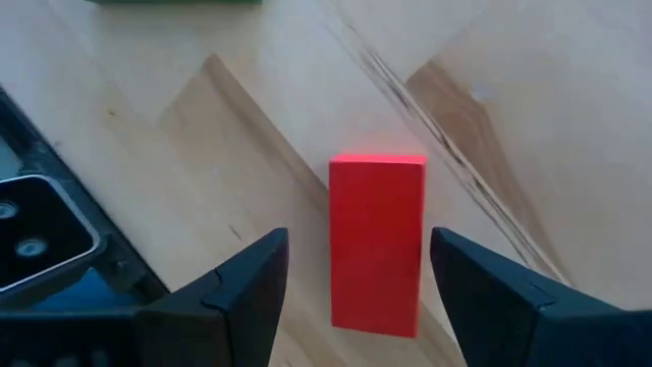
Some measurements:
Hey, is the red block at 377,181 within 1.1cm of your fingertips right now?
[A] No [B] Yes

[A] No

